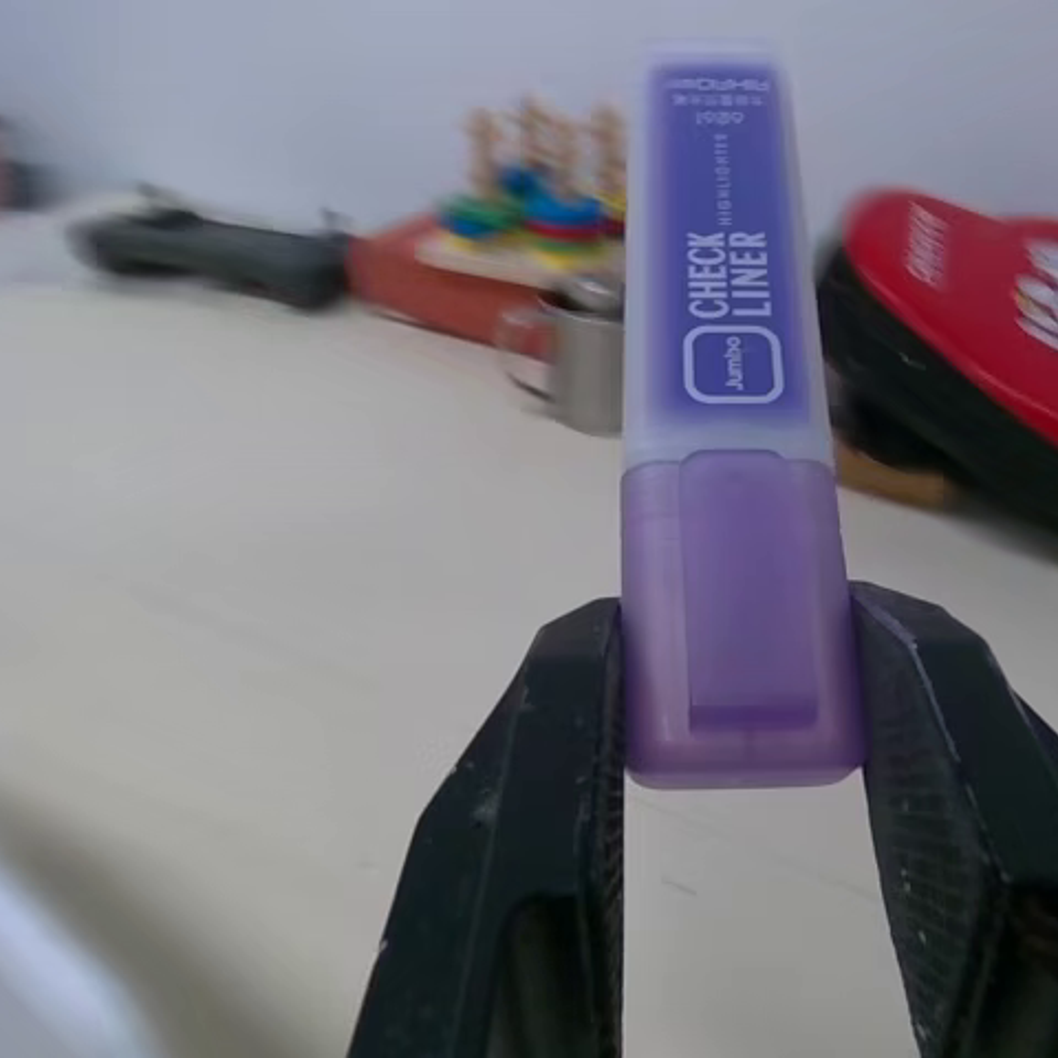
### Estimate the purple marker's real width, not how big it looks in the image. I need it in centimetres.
roughly 2.5cm

